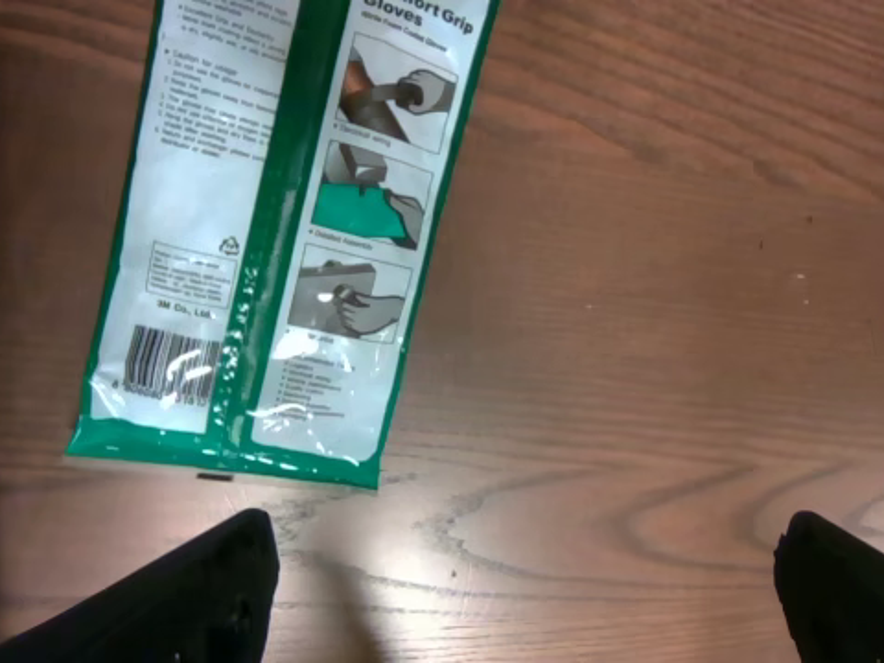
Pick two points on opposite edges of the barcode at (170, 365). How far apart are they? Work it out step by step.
Physical size ≈ 3.1 cm
Edge pixels: (164, 398), (177, 333)
Apparent size = √((177 - 164)² + (398 - 333)²) = 66 px
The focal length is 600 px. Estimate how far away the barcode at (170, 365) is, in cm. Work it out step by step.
Distance = focal length × physical size / apparent size = 600 × 3.1 / 66 = 28.2 cm
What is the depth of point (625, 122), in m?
0.32
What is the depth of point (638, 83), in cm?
32.1
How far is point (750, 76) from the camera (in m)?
0.34
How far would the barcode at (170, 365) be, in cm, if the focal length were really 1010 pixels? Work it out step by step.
Distance = focal length × physical size / apparent size = 1010 × 3.1 / 66 = 47.4 cm
